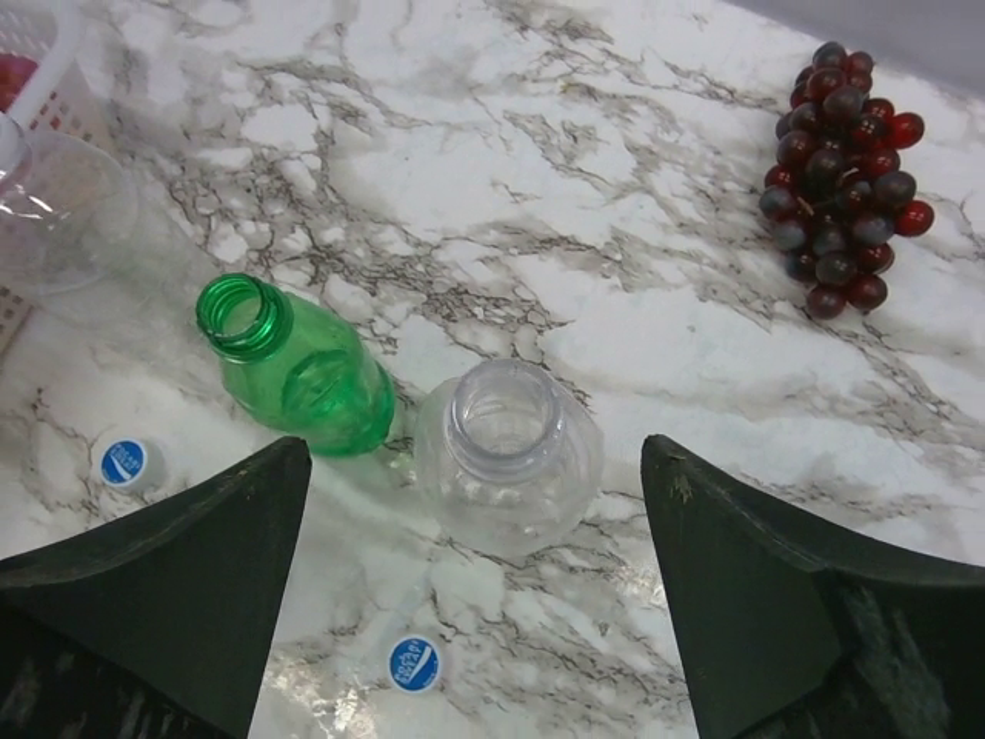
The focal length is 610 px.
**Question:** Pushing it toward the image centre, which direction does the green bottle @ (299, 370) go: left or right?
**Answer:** right

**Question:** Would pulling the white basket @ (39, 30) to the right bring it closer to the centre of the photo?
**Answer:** yes

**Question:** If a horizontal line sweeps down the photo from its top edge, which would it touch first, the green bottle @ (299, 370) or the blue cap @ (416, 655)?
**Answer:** the green bottle

